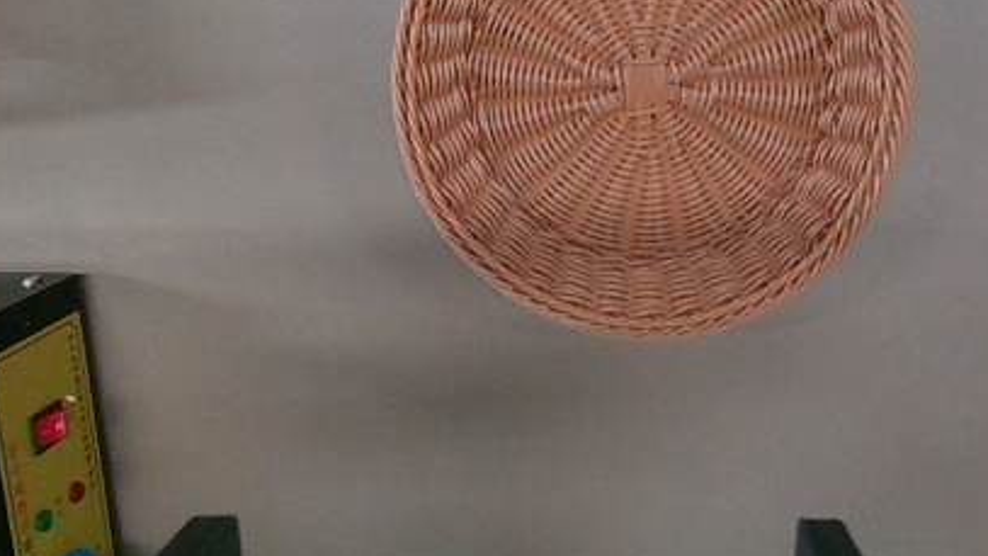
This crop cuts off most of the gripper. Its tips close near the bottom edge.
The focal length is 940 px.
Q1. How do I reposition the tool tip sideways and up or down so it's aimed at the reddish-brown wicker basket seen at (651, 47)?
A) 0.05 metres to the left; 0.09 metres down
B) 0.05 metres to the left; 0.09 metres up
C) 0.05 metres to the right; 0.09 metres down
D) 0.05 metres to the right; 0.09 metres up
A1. D) 0.05 metres to the right; 0.09 metres up

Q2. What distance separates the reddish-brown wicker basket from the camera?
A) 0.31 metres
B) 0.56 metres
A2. B) 0.56 metres

